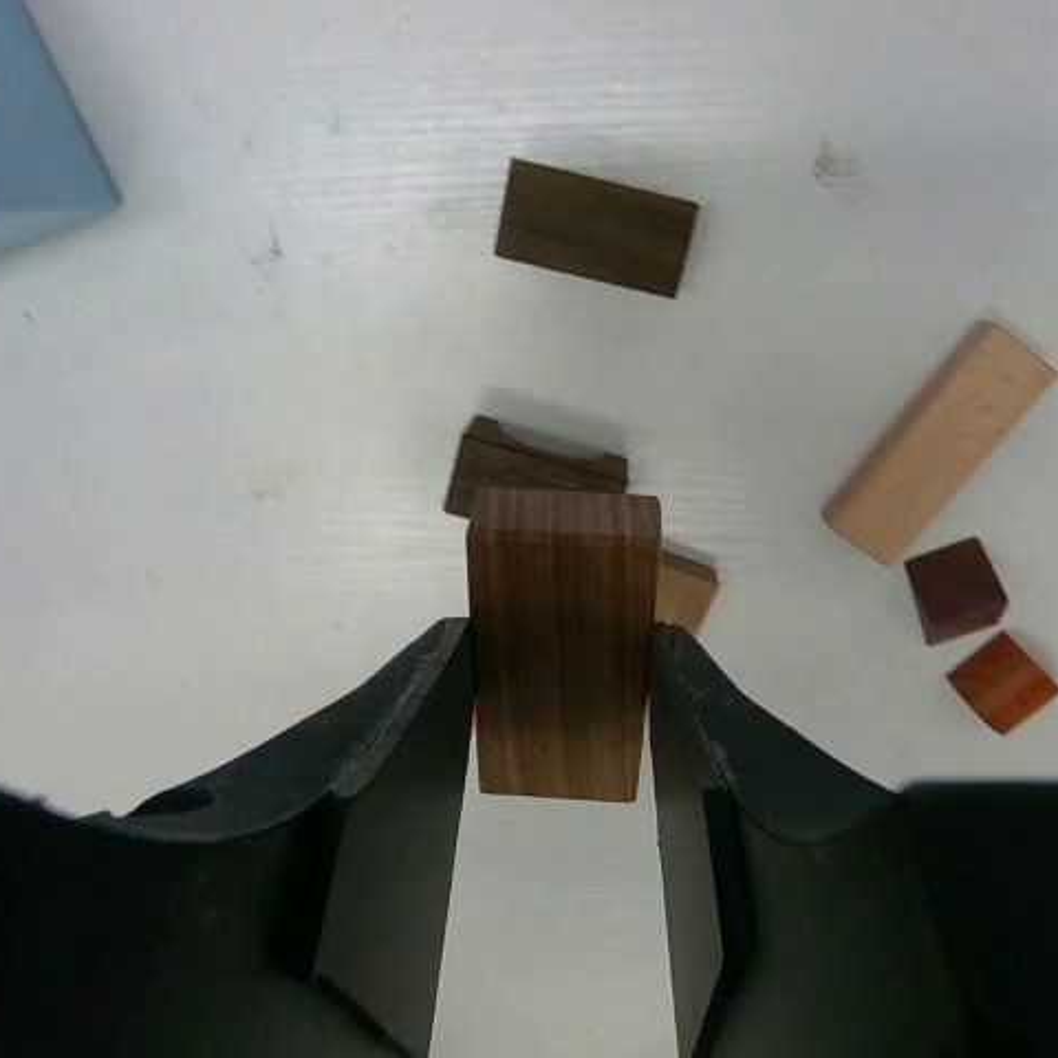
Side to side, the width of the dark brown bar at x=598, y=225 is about 3 cm.
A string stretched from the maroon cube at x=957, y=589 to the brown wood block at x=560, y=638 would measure 23 cm.
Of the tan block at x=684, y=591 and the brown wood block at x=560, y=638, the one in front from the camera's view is the brown wood block.
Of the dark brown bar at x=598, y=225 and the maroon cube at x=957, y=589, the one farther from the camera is the maroon cube.
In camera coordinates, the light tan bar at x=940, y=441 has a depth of 30 cm.
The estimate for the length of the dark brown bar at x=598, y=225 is 6 cm.
